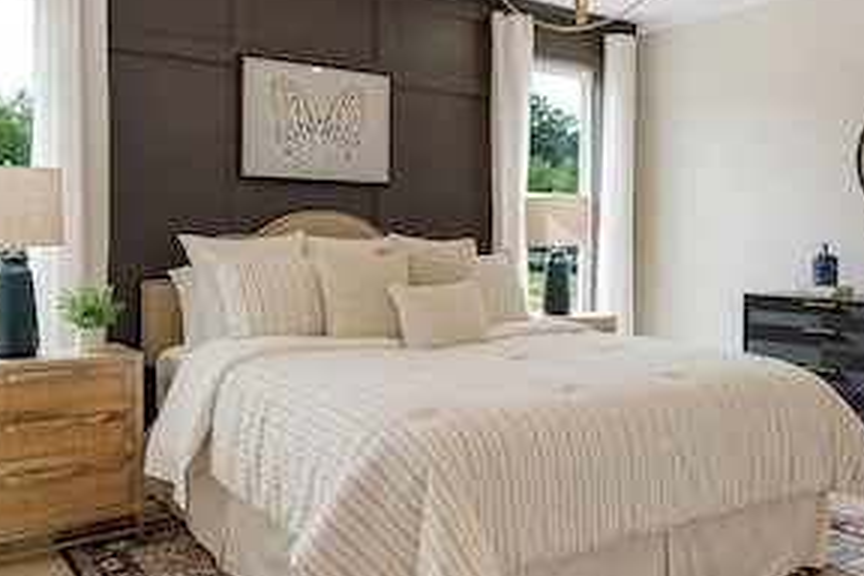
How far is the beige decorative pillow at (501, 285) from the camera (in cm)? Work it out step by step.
Opposite edges: (488, 254), (512, 322)
Physical span ≈ 34.9 cm
Span in pixels = √((512 − 488)² + (322 − 254)²) = 72 px
Focal length ≈ 810 px
Distance = focal length × physical span ÷ span in pixels = 810 × 34.9 ÷ 72 = 392.6 cm
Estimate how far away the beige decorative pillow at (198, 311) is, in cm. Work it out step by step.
Opposite edges: (189, 264), (205, 342)
Physical span ≈ 34.6 cm
Span in pixels = √((205 − 189)² + (342 − 264)²) = 80 px
Distance = focal length × physical span ÷ span in pixels = 810 × 34.6 ÷ 80 = 350.3 cm
